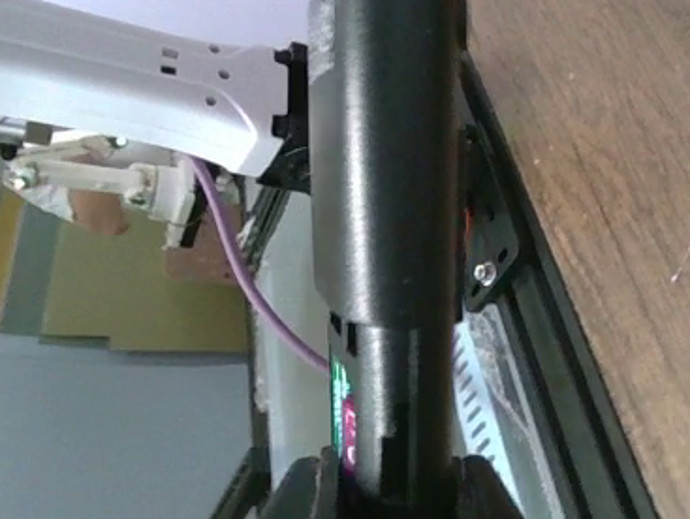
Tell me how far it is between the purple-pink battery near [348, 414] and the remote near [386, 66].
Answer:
3.7 centimetres
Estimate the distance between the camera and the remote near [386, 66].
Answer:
7.1 centimetres
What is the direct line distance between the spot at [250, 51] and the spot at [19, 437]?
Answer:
329.2 centimetres
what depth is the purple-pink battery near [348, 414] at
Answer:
8.1 centimetres
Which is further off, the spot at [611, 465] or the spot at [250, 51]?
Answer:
the spot at [250, 51]
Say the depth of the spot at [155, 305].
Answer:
369.3 centimetres
